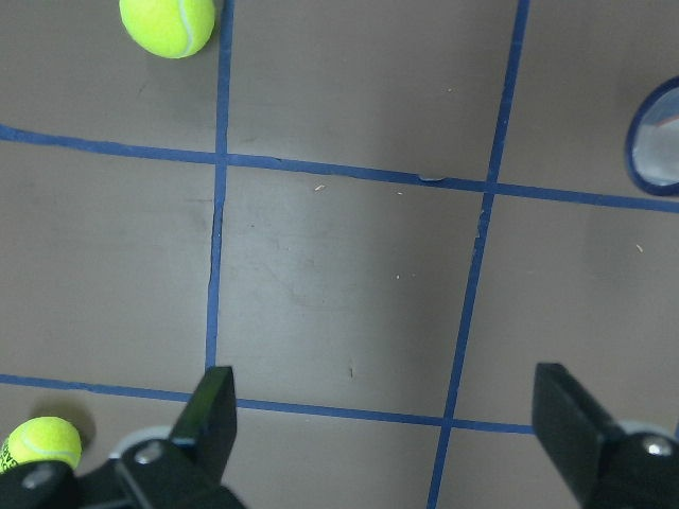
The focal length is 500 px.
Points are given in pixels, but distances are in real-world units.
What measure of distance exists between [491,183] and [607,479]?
37.7 centimetres

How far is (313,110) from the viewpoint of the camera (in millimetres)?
419

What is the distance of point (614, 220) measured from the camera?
0.45 meters

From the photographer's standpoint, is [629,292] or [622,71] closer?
[622,71]

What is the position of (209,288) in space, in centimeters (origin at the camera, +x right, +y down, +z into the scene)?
(-12.8, 3.3, 45.7)

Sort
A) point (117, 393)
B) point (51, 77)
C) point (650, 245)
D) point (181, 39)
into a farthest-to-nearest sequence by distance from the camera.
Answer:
1. point (117, 393)
2. point (650, 245)
3. point (51, 77)
4. point (181, 39)

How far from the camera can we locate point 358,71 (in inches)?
16.20

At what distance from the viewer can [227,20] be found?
401 millimetres

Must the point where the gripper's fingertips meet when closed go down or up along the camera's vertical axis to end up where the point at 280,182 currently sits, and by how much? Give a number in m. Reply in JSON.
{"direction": "up", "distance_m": 0.100}

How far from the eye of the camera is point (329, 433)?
1.629ft

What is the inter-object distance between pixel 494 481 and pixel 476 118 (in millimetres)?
367

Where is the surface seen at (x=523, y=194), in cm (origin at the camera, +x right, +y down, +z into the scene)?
(15.5, -5.2, 43.8)

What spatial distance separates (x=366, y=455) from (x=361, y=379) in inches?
3.40

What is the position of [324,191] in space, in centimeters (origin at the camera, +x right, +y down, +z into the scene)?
(-2.1, -5.4, 43.6)

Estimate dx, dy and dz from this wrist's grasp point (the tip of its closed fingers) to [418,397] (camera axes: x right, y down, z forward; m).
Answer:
(0.058, 0.103, 0.328)

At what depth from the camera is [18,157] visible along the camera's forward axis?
1.397 ft

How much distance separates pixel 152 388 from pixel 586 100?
475 millimetres

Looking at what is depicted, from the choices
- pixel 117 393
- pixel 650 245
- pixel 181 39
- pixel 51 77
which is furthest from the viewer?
pixel 117 393

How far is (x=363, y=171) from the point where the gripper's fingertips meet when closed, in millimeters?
294

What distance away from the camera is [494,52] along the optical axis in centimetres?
40.9

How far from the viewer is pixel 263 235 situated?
44.5 centimetres

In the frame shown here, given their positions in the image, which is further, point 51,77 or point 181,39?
point 51,77

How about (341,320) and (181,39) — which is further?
(341,320)

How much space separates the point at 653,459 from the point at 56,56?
1.561ft

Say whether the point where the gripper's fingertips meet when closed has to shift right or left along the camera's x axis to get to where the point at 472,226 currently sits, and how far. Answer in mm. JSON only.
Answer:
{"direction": "right", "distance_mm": 100}

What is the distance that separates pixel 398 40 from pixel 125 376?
396 millimetres

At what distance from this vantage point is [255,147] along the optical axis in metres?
0.43
